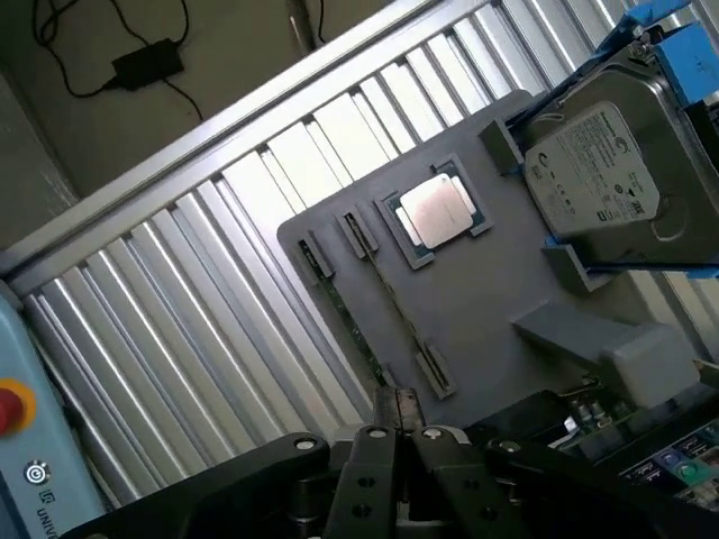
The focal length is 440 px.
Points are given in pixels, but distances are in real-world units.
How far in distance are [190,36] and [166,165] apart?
1002mm

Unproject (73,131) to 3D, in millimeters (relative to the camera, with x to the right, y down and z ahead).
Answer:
(-737, -370, 1131)

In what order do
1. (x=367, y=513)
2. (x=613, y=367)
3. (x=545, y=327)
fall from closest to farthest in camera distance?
(x=367, y=513) → (x=613, y=367) → (x=545, y=327)

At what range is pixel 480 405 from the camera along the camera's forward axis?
319 millimetres

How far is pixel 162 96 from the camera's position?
112.5cm

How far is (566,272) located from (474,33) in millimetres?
184

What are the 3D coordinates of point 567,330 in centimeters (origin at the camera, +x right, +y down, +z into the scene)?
(11.9, 3.2, 24.9)

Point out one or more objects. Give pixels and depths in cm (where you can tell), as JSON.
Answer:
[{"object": "red button", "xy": [9, 407]}, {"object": "ram", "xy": [360, 332], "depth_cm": 31.9}, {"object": "silver processor", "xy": [435, 210], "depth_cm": 30.1}, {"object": "grey holder tray", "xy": [484, 304], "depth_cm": 31.8}, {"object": "hard drive", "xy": [602, 173], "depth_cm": 22.4}]

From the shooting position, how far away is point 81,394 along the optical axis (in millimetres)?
331

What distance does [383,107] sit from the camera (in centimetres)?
32.0

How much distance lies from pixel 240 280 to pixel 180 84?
100.7 centimetres

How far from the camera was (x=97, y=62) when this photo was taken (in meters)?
1.128

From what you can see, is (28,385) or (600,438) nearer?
(28,385)

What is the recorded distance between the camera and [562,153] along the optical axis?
0.810ft

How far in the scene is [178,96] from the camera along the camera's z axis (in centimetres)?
112.4

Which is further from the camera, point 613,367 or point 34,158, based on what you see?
point 34,158

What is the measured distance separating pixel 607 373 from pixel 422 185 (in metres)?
0.162

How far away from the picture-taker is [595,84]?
0.642ft
